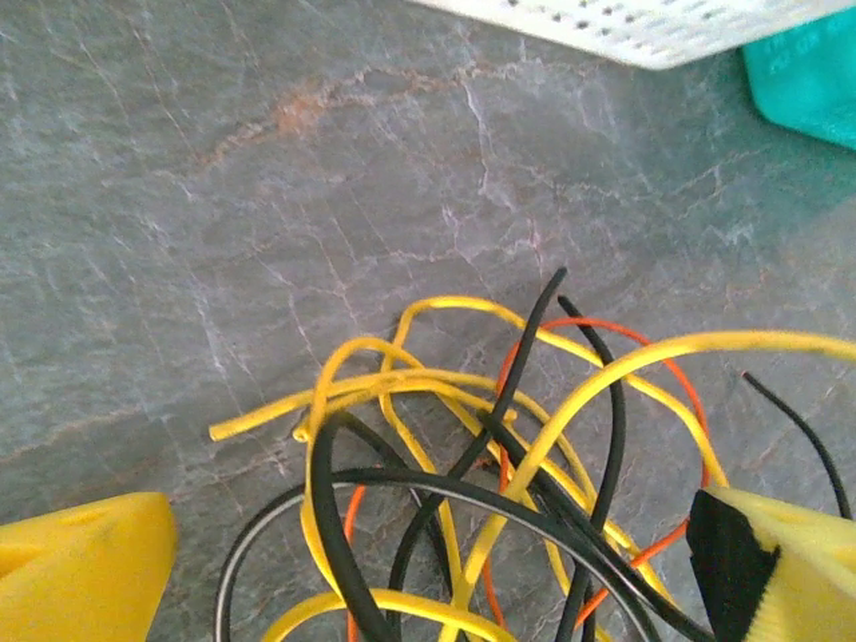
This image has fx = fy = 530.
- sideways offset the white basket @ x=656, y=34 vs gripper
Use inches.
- 3.1 inches to the right
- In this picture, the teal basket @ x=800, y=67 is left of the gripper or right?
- right
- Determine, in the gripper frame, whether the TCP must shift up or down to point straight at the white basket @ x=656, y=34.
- up
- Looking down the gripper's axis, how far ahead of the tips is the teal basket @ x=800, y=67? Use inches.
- approximately 7.9 inches
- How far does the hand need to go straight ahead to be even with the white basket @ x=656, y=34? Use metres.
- approximately 0.141 metres
